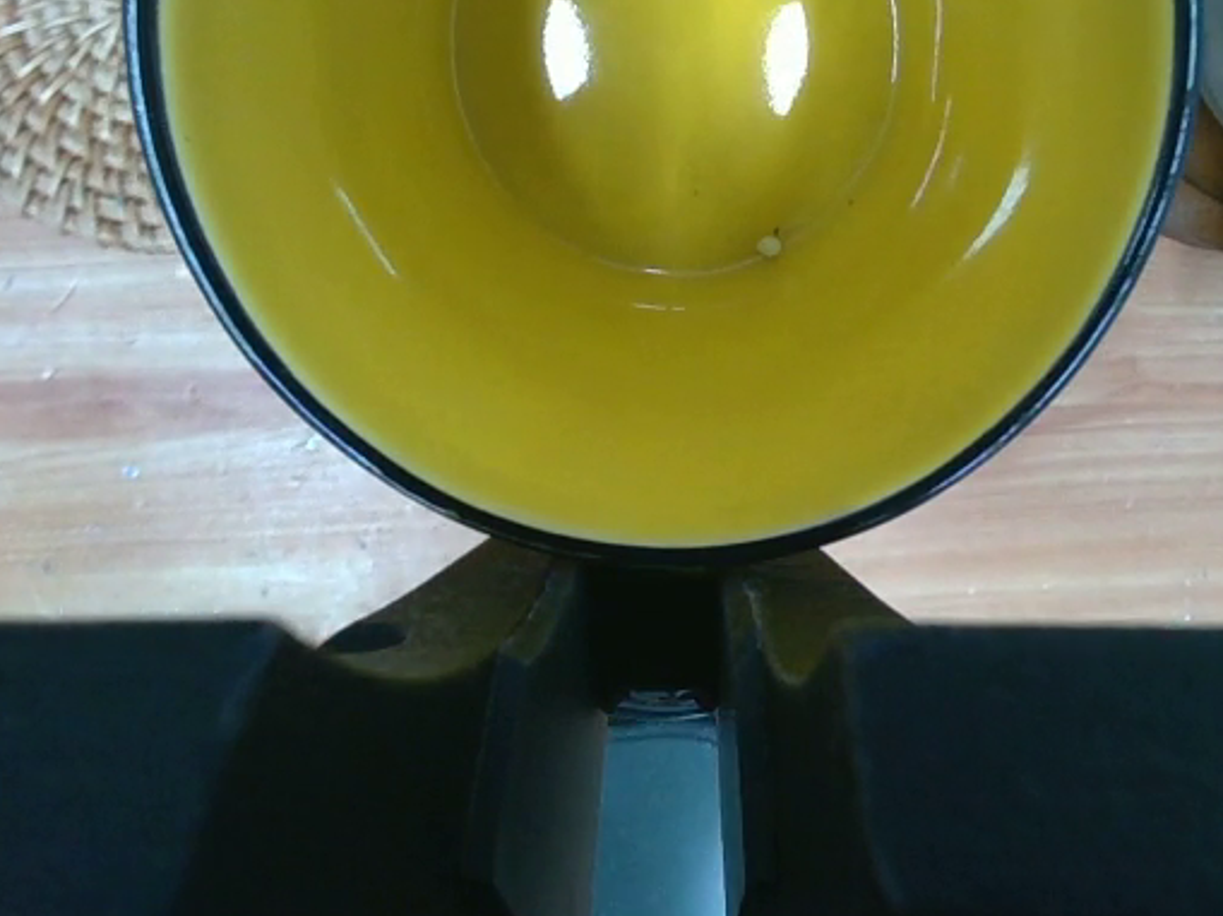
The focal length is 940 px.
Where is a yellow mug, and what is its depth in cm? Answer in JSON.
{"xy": [669, 157], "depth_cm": 13.3}
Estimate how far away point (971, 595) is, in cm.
23.0
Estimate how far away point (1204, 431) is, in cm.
22.6
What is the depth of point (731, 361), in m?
0.111
